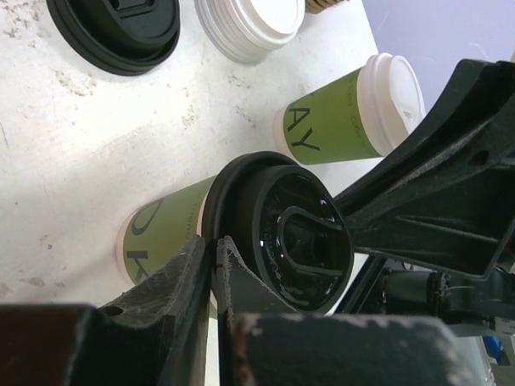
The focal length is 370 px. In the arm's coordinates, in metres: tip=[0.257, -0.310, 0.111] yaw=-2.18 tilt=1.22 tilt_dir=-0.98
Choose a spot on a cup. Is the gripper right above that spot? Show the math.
Cup: pixel (349, 122)
Going straight down, the gripper lands at: (94, 250)
Offset right in the image ≈ 0.168 m
Offset up in the image ≈ 0.107 m
Image right, in the arm's axes = (cos(yaw), sin(yaw)) = (cos(-2.18), sin(-2.18)) = (-0.572, -0.820)
Image up, in the arm's axes = (-sin(yaw), cos(yaw)) = (0.820, -0.572)
Move = offset right * image right + offset up * image up = 0.168 * (-0.572, -0.820) + 0.107 * (0.820, -0.572) = (-0.008, -0.199) m
Target = tip + move = (0.257, -0.310) + (-0.008, -0.199) = (0.249, -0.509) m
Distance to move = sqrt((-0.008)^2 + (-0.199)^2) = 0.199 m
Lined up (within 0.02 m)? 0.199 >= 0.02, so no
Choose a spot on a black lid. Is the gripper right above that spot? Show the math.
Black lid: pixel (119, 29)
Going straight down, the gripper lands at: (94, 250)
Offset right in the image ≈ -0.009 m (measured parallel to the ground, though from here the point appears right of the landing spot)
Offset up in the image ≈ 0.132 m
Image right, in the arm's axes = (cos(yaw), sin(yaw)) = (cos(-2.18), sin(-2.18)) = (-0.572, -0.820)
Image up, in the arm's axes = (-sin(yaw), cos(yaw)) = (0.820, -0.572)
Move = offset right * image right + offset up * image up = -0.009 * (-0.572, -0.820) + 0.132 * (0.820, -0.572) = (0.113, -0.068) m
Target = tip + move = (0.257, -0.310) + (0.113, -0.068) = (0.370, -0.378) m
Distance to move = sqrt(0.113^2 + (-0.068)^2) = 0.132 m
Lined up (within 0.02 m)? 0.132 >= 0.02, so no
